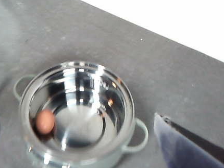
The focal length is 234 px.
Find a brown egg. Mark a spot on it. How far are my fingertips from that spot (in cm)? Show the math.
Where the fingertips would meet: pixel (82, 120), depth ≈ 13.4 cm
Brown egg: pixel (46, 120), depth ≈ 50.8 cm
Ahead = object depth − fingertip depth = 50.8 − 13.4 = 37.4 cm
Right of the fingertips ≈ -7.9 cm
Down from the fingertips ≈ 7.3 cm
Distance = √(ahead² + right² + down²) = √(37.4² + (-7.9)² + 7.3²) = 38.9 cm
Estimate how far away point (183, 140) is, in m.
0.106
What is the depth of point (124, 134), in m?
0.446
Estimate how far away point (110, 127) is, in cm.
55.2
